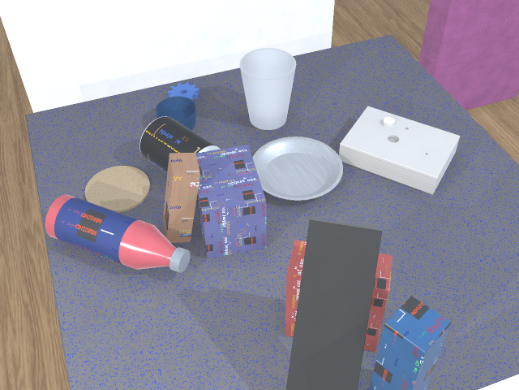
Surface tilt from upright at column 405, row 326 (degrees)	90 degrees
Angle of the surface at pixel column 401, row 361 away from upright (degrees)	0 degrees
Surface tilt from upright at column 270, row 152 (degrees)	54 degrees
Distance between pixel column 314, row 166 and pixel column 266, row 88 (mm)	139 millimeters
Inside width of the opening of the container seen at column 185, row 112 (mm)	65 millimeters
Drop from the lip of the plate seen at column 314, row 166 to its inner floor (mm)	14 millimeters
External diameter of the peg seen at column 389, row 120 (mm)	18 millimeters
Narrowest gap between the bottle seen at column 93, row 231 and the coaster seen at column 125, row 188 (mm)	27 millimeters
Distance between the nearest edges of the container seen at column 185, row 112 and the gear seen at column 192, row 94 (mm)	19 millimeters
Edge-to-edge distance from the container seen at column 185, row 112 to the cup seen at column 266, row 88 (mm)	82 millimeters
